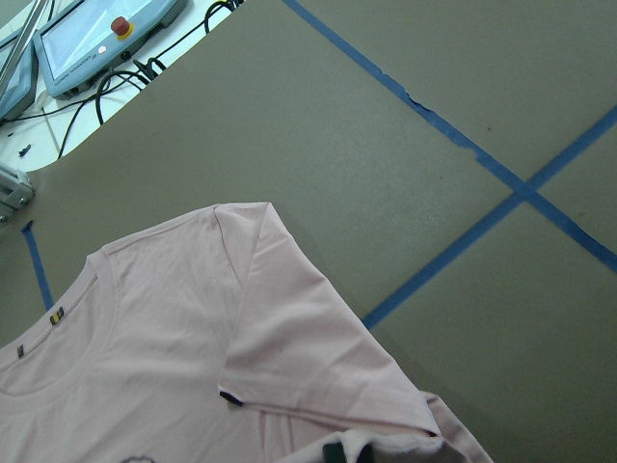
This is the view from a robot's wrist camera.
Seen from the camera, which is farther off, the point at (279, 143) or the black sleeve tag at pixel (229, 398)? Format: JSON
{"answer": "point at (279, 143)"}
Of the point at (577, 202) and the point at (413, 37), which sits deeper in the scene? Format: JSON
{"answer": "point at (413, 37)"}
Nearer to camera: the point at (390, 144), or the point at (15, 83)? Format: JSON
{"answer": "point at (390, 144)"}
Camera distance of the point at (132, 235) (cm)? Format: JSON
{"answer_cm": 45}
